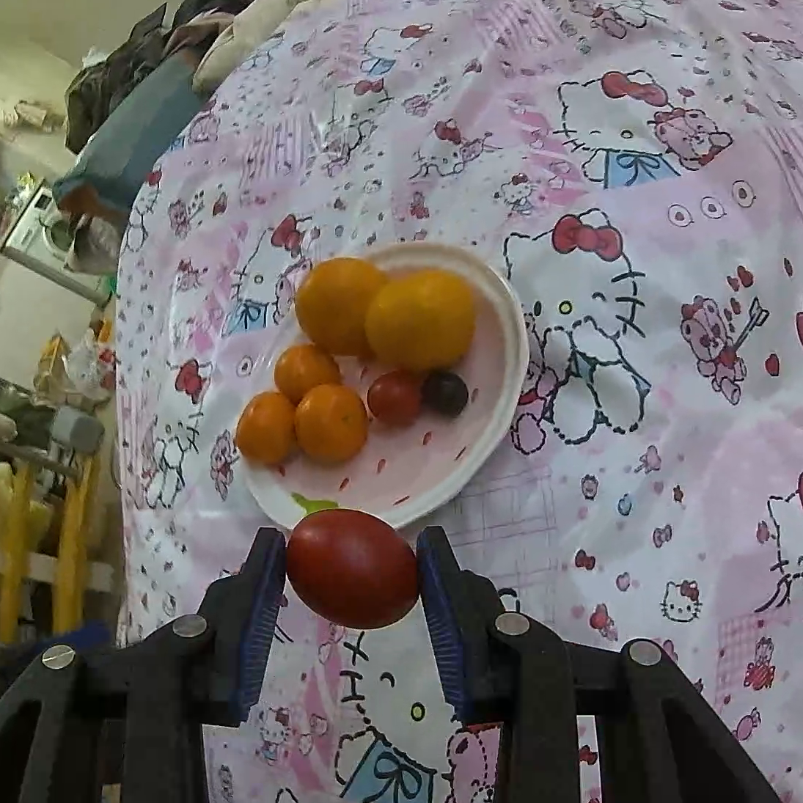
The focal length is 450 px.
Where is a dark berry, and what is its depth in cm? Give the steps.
Position in the image: (444, 391)
Edge pixels: (445, 370), (445, 417)
Size in pixels = 417 - 370 = 47 px
Physical size ≈ 2.5 cm
Depth = focal length × physical size / size in pixels = 450 × 2.5 / 47 = 23.9 cm
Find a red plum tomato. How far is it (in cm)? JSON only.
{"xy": [352, 578], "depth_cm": 10.9}
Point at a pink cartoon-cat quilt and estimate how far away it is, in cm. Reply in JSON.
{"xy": [699, 393], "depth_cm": 16.2}
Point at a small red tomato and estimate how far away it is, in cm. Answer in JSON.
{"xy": [395, 397], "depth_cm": 24.5}
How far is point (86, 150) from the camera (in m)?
0.447
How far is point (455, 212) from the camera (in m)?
0.284
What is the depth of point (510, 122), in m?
0.279
